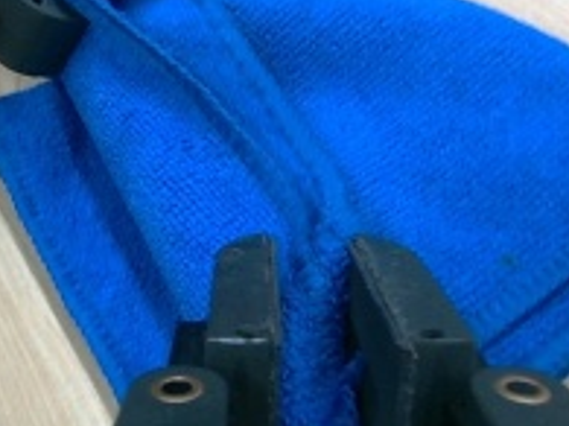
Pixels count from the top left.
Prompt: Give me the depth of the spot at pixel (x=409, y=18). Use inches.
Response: Maybe 6.4 in.

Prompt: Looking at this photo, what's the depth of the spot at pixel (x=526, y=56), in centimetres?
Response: Looks like 15.4 cm.

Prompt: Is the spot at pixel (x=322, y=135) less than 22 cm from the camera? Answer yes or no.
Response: yes

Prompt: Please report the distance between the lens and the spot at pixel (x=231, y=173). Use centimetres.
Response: Roughly 12.3 cm.

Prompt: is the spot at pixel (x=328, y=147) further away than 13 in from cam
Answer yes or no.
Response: no

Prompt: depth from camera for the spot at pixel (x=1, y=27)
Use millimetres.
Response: 140 mm from the camera.

